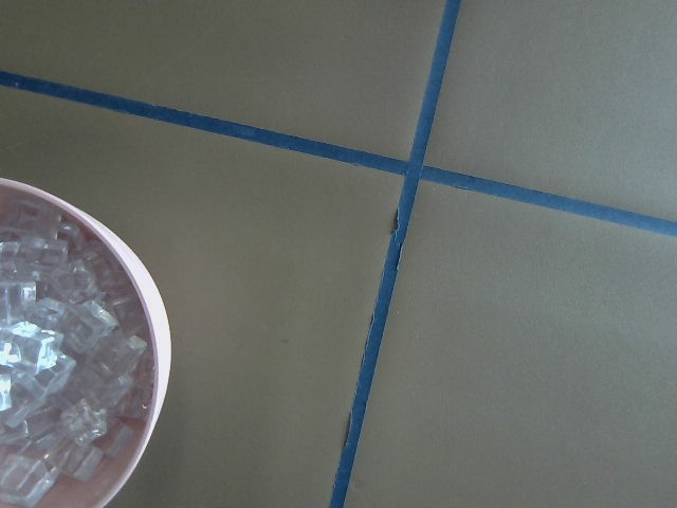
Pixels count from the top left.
Give me the range from the camera to the ice at column 53, row 361.
[A] 42.7 centimeters
[B] 29.1 centimeters
Answer:
[B]
What's the straight distance from the ice at column 53, row 361 over to the spot at pixel column 485, row 34?
[A] 6.7 centimeters
[B] 20.3 centimeters
[C] 11.6 centimeters
[D] 35.6 centimeters
Answer:
[D]
how far between the spot at pixel column 331, row 209 and the spot at pixel column 246, row 427
[A] 5.0 centimeters
[B] 17.0 centimeters
[C] 11.3 centimeters
[D] 7.5 centimeters
Answer:
[B]
I want to know how far the spot at pixel column 248, row 332 is from the spot at pixel column 300, row 413.
[A] 1.9 centimeters
[B] 7.0 centimeters
[C] 3.6 centimeters
Answer:
[B]
Quick check: how far is the spot at pixel column 438, row 474 from the spot at pixel column 622, row 435?
[A] 26.1 centimeters
[B] 13.8 centimeters
Answer:
[B]
